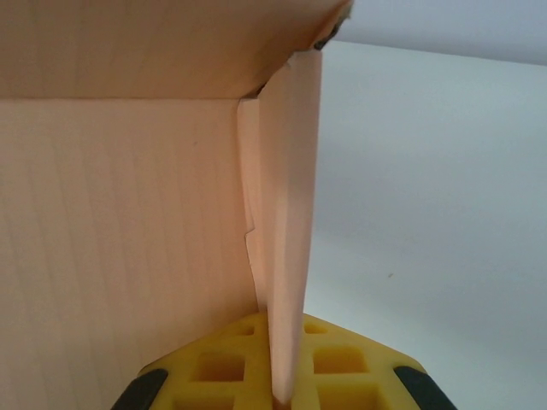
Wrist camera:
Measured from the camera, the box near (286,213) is 5.6 centimetres away.
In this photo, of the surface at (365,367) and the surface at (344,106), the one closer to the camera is the surface at (365,367).
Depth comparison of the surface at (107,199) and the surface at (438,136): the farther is the surface at (438,136).
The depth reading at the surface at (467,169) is 32.7 centimetres.
